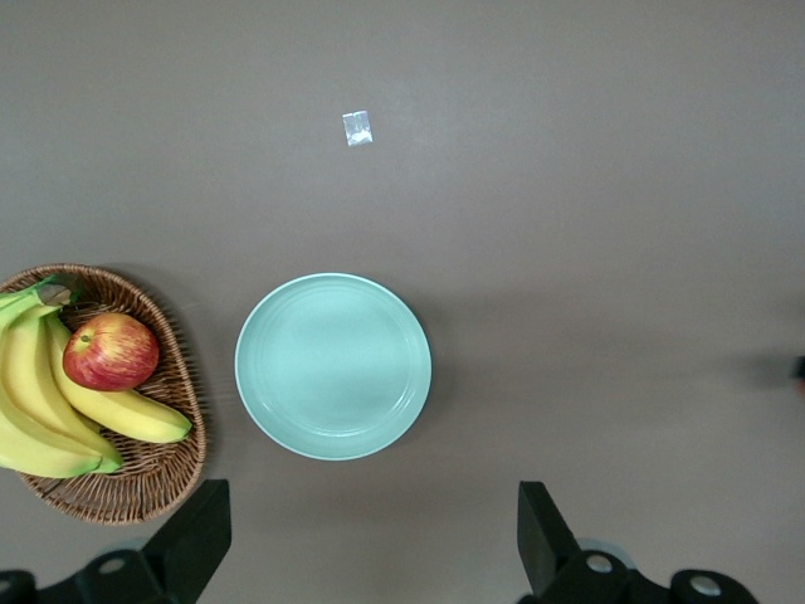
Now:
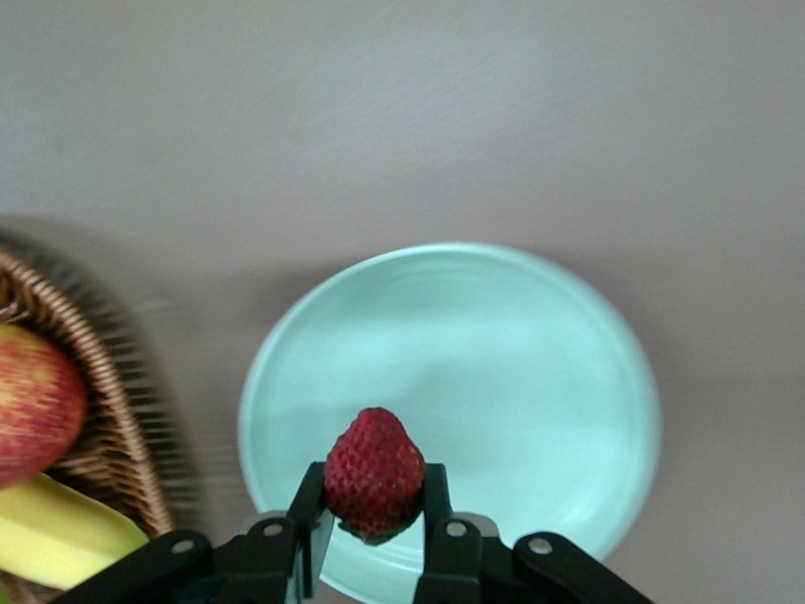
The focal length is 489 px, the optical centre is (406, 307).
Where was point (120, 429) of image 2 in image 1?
[177, 364]
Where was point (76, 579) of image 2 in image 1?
[158, 438]
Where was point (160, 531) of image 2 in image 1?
[196, 419]
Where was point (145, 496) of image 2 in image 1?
[188, 399]
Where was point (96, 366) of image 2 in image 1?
[166, 333]
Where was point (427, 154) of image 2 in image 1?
[320, 231]
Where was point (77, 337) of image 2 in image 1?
[157, 320]
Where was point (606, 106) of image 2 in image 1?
[402, 208]
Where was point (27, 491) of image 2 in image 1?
[130, 394]
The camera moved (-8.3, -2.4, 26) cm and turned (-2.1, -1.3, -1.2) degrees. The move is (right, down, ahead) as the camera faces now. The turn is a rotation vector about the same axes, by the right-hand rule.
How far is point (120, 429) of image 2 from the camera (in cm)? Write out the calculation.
Match in image 1: (177, 364)
Lens distortion: small
Corrected for the turn = (177, 364) rotated by (2.1, 1.3, 1.2) degrees = (190, 341)
Disparity in y = 341 - 429 = -88 px
Pixels from centre = 341 - 307 = 34 px
Depth = (focal length * move down - pixels from centre * move ahead) / disparity = (489 * (-2.4) - 34 * 26) / (-88) = (-1173.6 - 884) / (-88) = -2057.6 / (-88) = 23.4 cm
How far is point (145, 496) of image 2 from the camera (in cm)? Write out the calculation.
Match in image 1: (188, 399)
Lens distortion: small
Corrected for the turn = (188, 399) rotated by (2.1, 1.3, 1.2) degrees = (201, 375)
Disparity in y = 375 - 496 = -121 px
Pixels from centre = 375 - 307 = 68 px
Depth = (focal length * move down - pixels from centre * move ahead) / disparity = (489 * (-2.4) - 68 * 26) / (-121) = (-1173.6 - 1768) / (-121) = -2941.6 / (-121) = 24.3 cm
